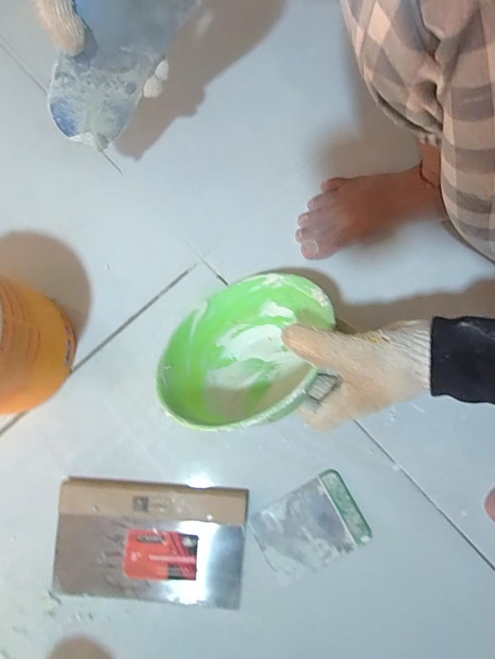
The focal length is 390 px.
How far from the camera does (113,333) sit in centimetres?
44.8

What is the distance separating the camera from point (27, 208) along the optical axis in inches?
18.94

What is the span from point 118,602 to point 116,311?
0.310 metres

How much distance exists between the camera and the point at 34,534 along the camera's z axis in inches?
16.09

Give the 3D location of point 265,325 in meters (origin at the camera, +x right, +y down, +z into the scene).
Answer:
(0.019, -0.004, 0.414)

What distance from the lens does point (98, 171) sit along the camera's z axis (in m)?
0.491

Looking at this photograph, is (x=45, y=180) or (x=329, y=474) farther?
(x=45, y=180)

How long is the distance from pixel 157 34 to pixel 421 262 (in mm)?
360

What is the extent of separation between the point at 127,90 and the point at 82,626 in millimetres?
540

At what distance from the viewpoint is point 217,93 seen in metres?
0.499

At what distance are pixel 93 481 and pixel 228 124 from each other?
46.1 centimetres

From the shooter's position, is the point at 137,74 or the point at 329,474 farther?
the point at 329,474

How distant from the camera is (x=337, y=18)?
504 mm

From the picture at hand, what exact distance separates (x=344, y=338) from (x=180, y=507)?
0.262 meters

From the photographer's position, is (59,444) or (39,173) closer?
(59,444)

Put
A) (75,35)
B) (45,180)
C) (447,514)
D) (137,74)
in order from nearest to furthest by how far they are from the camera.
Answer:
(75,35) < (137,74) < (447,514) < (45,180)

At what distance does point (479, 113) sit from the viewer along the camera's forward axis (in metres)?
0.216

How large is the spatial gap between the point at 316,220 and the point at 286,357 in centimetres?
17.7

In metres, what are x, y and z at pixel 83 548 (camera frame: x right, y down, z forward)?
(-0.172, 0.229, 0.405)

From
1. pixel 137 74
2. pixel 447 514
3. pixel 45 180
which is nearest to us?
pixel 137 74

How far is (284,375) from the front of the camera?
0.377 metres

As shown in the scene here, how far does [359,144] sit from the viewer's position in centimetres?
49.0

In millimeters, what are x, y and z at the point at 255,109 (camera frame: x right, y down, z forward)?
(10, -290, 508)
